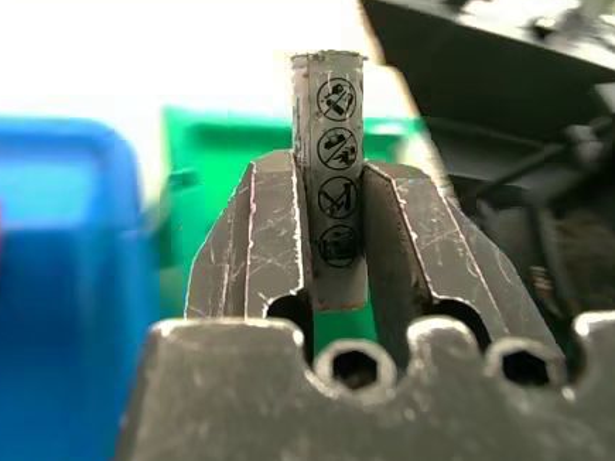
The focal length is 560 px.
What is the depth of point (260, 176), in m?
0.089
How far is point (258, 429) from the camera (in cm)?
4.7
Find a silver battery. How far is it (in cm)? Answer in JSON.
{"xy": [328, 88], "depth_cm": 9.6}
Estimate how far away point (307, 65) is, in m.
0.096
